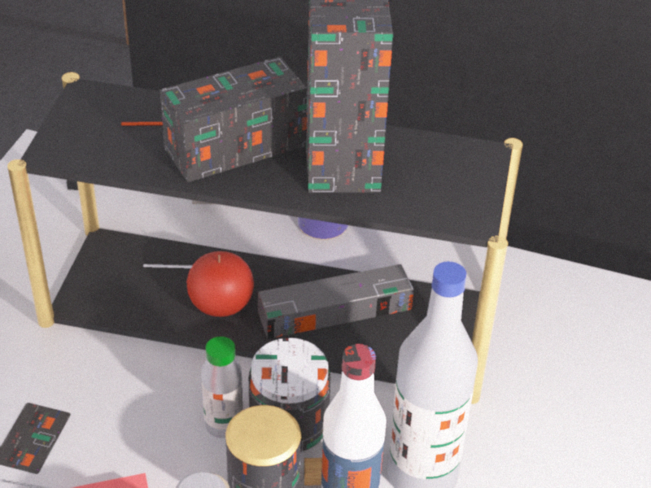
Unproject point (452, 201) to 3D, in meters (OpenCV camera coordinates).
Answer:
(0.131, -0.044, 1.270)

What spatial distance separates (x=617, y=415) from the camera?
1380mm

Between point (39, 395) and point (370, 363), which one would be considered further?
point (39, 395)

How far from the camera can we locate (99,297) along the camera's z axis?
147.8cm

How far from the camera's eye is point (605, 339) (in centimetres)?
146.3

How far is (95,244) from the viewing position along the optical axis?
1.544 metres

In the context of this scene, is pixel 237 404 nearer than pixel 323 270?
Yes

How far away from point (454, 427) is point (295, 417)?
17.3 cm

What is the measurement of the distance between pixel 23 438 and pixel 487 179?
0.572 meters

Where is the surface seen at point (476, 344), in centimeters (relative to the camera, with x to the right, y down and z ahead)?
(16.2, 10.8, 132.0)

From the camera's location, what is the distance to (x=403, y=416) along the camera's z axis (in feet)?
3.991

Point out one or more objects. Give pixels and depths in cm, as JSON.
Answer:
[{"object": "card", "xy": [32, 437], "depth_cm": 133.5}]

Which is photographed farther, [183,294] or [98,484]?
[183,294]

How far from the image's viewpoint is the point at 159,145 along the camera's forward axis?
52.09 inches

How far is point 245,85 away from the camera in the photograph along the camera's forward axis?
4.178ft

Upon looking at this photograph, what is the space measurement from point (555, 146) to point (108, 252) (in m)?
0.725

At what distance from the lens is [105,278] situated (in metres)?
1.501

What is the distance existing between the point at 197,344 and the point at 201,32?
69.2cm
